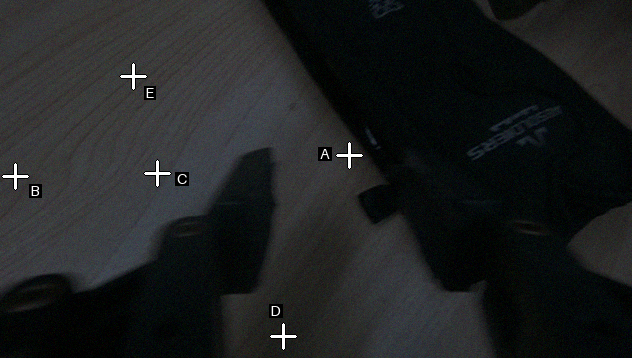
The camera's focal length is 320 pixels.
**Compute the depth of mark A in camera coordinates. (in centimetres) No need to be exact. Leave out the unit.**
15

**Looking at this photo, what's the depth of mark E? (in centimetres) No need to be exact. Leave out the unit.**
15

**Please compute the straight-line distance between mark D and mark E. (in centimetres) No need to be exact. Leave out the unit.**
13

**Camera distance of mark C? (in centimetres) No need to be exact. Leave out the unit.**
13

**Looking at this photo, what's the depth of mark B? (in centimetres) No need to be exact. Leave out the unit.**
12

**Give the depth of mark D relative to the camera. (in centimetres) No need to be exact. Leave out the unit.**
11

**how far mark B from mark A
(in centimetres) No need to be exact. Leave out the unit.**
13

